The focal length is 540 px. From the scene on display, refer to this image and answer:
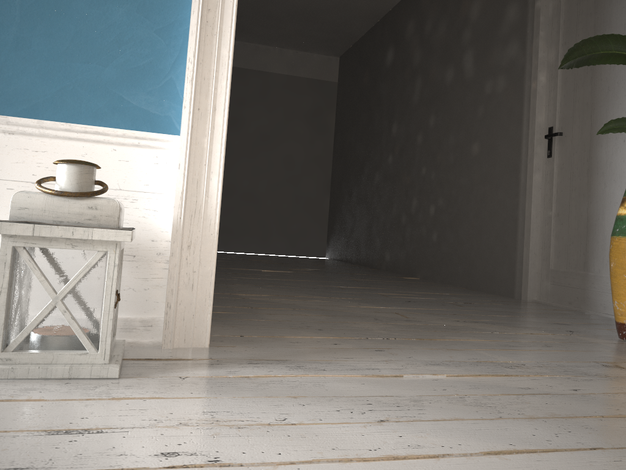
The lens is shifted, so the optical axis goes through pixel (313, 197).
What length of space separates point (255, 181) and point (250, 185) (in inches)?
3.7

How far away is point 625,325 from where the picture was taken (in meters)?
2.18

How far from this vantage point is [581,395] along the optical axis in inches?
51.7

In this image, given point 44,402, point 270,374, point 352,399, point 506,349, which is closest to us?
point 44,402

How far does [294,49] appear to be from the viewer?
311 inches

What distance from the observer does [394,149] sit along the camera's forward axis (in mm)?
5853

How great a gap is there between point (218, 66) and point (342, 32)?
5.83m

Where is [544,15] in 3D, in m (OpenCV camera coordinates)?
(1.61, -1.26, 3.75)

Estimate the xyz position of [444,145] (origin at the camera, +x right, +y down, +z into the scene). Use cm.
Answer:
(116, -46, 480)

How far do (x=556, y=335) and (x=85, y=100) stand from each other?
1983mm

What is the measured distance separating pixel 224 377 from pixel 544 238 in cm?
293

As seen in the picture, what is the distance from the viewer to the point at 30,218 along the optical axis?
1.17m

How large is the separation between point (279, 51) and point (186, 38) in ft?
21.4

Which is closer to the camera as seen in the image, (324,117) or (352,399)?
(352,399)

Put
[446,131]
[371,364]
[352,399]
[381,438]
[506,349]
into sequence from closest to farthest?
[381,438], [352,399], [371,364], [506,349], [446,131]

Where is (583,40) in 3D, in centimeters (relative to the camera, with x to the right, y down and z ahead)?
(89, -51, 177)

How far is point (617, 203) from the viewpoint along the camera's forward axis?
3.08 meters

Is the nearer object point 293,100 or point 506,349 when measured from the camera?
point 506,349

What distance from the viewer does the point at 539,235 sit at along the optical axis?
3.66 m

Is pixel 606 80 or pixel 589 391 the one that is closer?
pixel 589 391

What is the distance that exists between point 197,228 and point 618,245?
5.61ft

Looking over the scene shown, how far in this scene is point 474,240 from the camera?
13.8 ft

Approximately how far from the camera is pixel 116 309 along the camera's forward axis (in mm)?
1380
